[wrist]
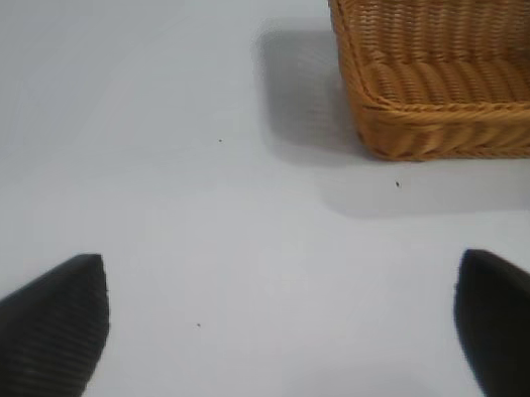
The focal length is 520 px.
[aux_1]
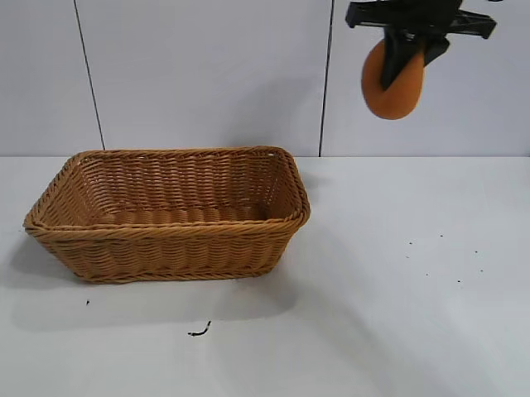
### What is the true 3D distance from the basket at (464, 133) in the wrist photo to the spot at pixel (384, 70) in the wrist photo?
Around 14.4 cm

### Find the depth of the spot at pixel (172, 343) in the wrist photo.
Around 37.3 cm

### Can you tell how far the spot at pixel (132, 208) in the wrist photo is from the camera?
Around 44.1 cm

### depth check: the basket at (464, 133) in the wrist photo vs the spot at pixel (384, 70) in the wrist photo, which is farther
The spot at pixel (384, 70) in the wrist photo

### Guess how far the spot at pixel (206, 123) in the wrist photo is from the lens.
Around 50.1 cm

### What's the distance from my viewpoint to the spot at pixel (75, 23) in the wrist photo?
Around 59.0 cm

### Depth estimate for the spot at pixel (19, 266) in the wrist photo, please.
Around 40.8 cm

